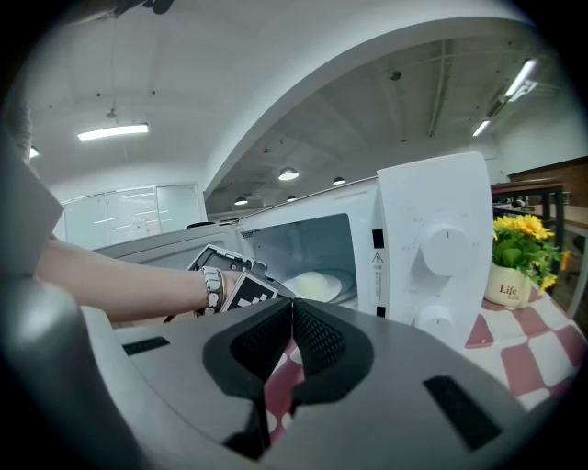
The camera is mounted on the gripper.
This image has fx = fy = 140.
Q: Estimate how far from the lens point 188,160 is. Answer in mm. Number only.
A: 2526
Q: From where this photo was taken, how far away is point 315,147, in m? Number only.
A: 3.588
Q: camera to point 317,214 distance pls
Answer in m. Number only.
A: 0.192
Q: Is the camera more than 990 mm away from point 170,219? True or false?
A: true
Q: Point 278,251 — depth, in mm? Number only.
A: 472
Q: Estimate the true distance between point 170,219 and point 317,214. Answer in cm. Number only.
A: 339.3
